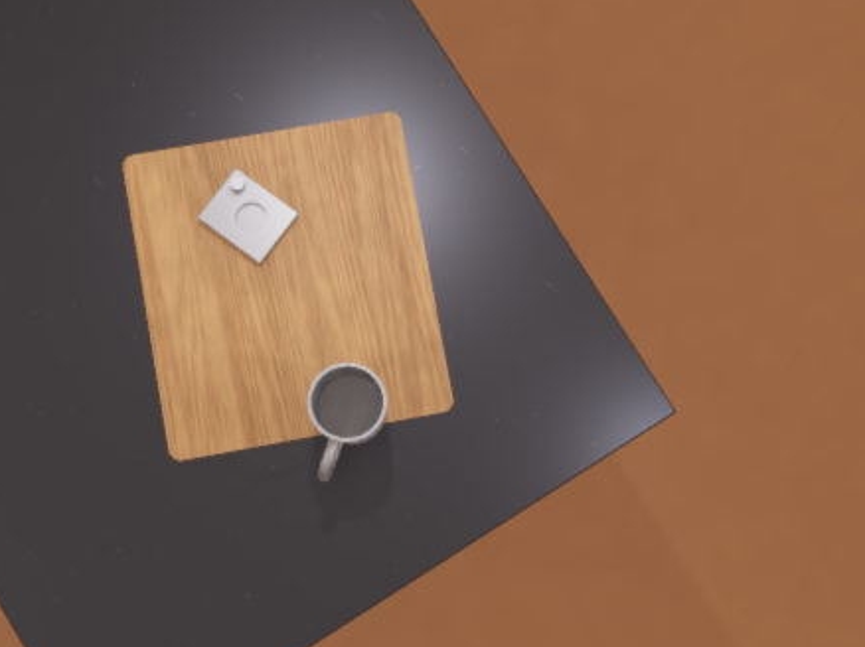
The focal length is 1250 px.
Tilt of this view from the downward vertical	7 degrees
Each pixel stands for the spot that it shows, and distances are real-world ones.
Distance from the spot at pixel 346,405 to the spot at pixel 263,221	19 cm
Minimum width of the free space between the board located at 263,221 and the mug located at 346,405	12 cm
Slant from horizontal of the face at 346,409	0 degrees
